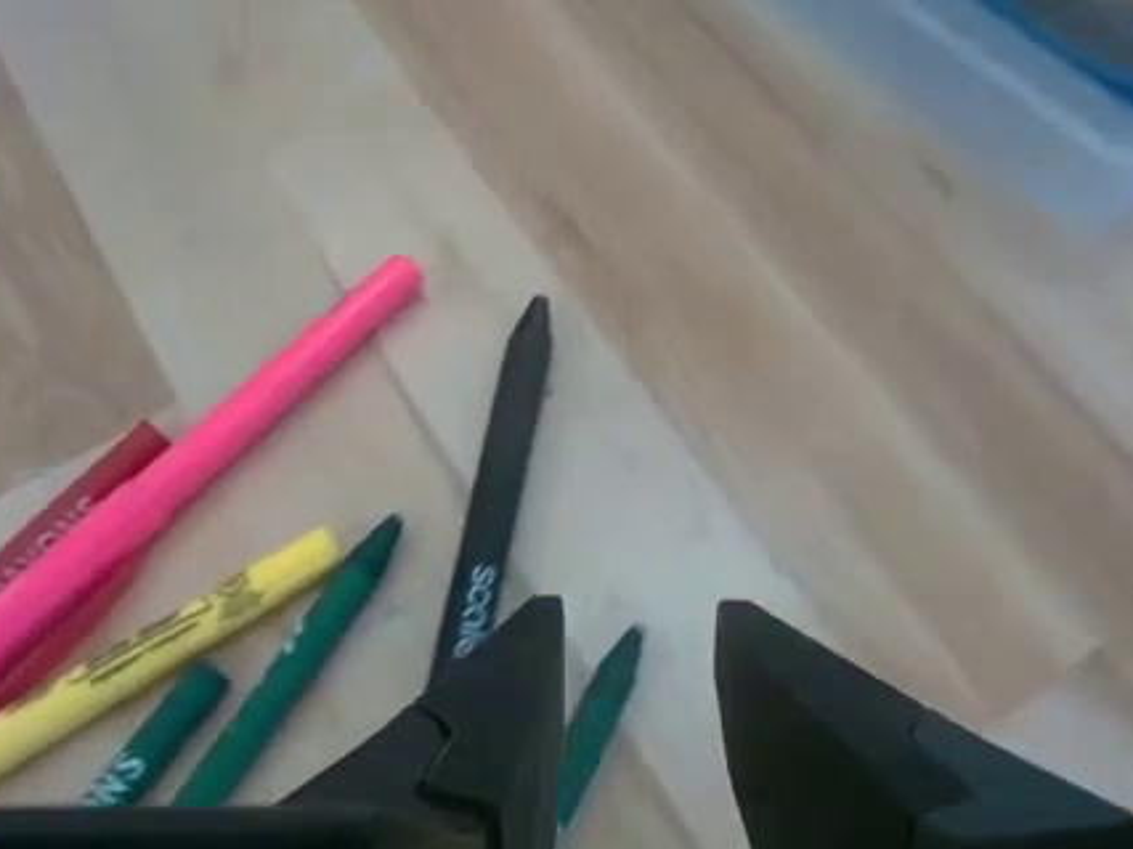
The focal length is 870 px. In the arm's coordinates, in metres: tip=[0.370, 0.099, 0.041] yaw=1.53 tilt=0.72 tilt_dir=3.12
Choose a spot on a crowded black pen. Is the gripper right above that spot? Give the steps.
Crowded black pen: pixel (494, 478)
Going straight down, the gripper lands at: (621, 686)
Gap right in the picture ≈ -0.024 m
Gap up in the picture ≈ 0.040 m
Picture right, in the arm's axes = (cos(yaw), sin(yaw)) = (cos(1.53), sin(1.53)) = (0.041, 0.999)
Picture up, in the arm's axes = (-sin(yaw), cos(yaw)) = (-0.999, 0.041)
Move = gap right × picture right + gap up × picture up = -0.024 × (0.041, 0.999) + 0.040 × (-0.999, 0.041) = (-0.041, -0.022) m
Target = tip + move = (0.370, 0.099) + (-0.041, -0.022) = (0.329, 0.077) m
Length of the move = √((-0.041)² + (-0.022)²) = 0.047 m
Lined up (within 0.02 m)? 0.047 ≥ 0.02, so no
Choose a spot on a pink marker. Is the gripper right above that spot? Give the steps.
Pink marker: pixel (176, 478)
Going straight down, the gripper lands at: (621, 686)
Gap right in the picture ≈ -0.087 m
Gap up in the picture ≈ 0.039 m
Picture right, in the arm's axes = (cos(yaw), sin(yaw)) = (cos(1.53), sin(1.53)) = (0.041, 0.999)
Picture up, in the arm's axes = (-sin(yaw), cos(yaw)) = (-0.999, 0.041)
Move = gap right × picture right + gap up × picture up = -0.087 × (0.041, 0.999) + 0.039 × (-0.999, 0.041) = (-0.043, -0.085) m
Target = tip + move = (0.370, 0.099) + (-0.043, -0.085) = (0.327, 0.014) m
Length of the move = √((-0.043)² + (-0.085)²) = 0.095 m
Lined up (within 0.02 m)? 0.095 ≥ 0.02, so no
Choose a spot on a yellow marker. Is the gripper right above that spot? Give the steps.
Yellow marker: pixel (94, 683)
Going straight down, the gripper lands at: (621, 686)
Gap right in the picture ≈ -0.095 m
Gap up in the picture ≈ -0.001 m
Picture right, in the arm's axes = (cos(yaw), sin(yaw)) = (cos(1.53), sin(1.53)) = (0.041, 0.999)
Picture up, in the arm's axes = (-sin(yaw), cos(yaw)) = (-0.999, 0.041)
Move = gap right × picture right + gap up × picture up = -0.095 × (0.041, 0.999) + (-0.001) × (-0.999, 0.041) = (-0.003, -0.095) m
Target = tip + move = (0.370, 0.099) + (-0.003, -0.095) = (0.367, 0.004) m
Length of the move = √((-0.003)² + (-0.095)²) = 0.095 m
Lined up (within 0.02 m)? 0.095 ≥ 0.02, so no
